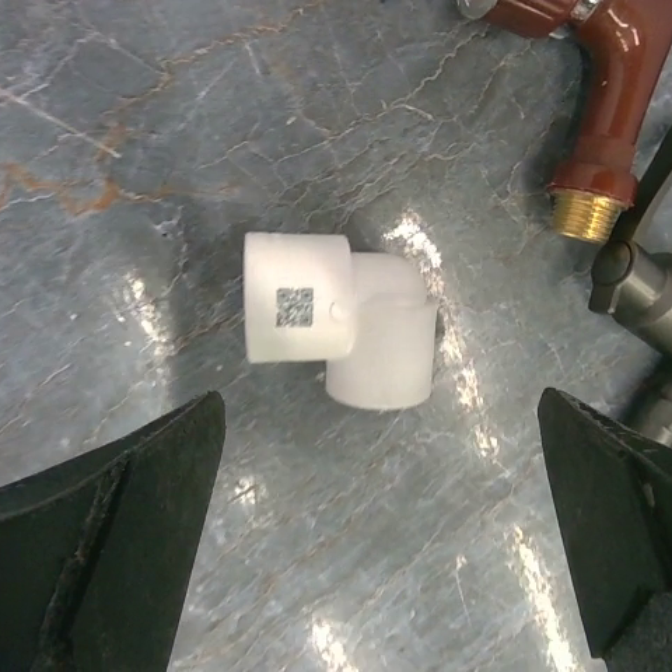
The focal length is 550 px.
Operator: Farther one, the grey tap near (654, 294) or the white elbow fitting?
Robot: the grey tap
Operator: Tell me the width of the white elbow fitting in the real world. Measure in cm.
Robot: 5.5 cm
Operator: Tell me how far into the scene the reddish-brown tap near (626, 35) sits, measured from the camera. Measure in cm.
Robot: 15.9 cm
